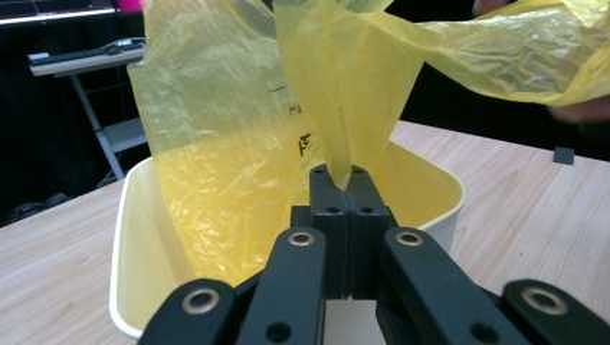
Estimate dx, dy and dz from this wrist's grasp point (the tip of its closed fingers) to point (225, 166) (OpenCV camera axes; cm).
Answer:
(-6.2, -1.2, 8.9)

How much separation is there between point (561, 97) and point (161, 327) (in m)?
0.156

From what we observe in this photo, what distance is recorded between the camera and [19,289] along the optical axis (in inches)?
12.65

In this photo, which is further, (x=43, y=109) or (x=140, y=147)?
(x=140, y=147)

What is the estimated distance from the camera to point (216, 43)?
19.8cm

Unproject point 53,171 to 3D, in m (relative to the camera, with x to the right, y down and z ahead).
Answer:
(-1.378, -0.009, 1.695)

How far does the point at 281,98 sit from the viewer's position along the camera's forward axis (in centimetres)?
20.5

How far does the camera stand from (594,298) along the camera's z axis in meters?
0.243

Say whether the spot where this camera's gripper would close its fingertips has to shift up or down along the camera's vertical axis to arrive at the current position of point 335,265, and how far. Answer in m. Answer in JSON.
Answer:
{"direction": "down", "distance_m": 0.017}

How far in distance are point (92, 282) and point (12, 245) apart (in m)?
0.168

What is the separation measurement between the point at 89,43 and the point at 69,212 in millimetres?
1645

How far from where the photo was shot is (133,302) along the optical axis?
0.390 ft

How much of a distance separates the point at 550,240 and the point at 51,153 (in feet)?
6.904

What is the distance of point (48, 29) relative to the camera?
4.822 feet

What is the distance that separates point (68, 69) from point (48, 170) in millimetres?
790

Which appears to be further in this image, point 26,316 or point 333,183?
point 26,316

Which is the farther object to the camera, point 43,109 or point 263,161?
point 43,109

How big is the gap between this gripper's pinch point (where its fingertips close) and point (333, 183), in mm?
10

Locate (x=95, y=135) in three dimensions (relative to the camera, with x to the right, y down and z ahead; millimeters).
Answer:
(-1091, -195, 1611)

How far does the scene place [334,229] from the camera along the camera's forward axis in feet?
0.269

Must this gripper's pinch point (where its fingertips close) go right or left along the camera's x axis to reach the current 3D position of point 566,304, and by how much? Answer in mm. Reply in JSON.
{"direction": "right", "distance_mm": 36}

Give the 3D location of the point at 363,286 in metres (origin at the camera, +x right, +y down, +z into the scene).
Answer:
(0.016, 0.031, 0.084)

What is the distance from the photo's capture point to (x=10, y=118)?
1535 millimetres

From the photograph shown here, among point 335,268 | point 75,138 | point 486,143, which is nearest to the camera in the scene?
point 335,268

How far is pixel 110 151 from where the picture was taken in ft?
5.363

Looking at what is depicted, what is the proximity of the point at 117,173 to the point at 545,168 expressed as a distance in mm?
1838

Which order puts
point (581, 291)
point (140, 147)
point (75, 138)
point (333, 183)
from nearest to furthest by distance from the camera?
1. point (333, 183)
2. point (581, 291)
3. point (75, 138)
4. point (140, 147)
